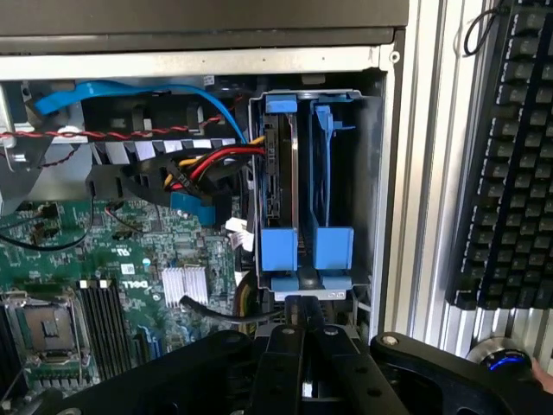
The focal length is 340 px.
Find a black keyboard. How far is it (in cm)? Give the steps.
Position in the image: (504, 259)
Edge pixels: (500, 16), (500, 308)
Span in pixels = 308 - 16 = 292 px
True span: about 28.8 cm
Depth = focal length * true span / span in pixels = 340 * 28.8 / 292 = 33.5 cm
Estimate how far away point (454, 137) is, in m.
0.344
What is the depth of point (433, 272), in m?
0.387
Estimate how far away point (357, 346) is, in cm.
9.9
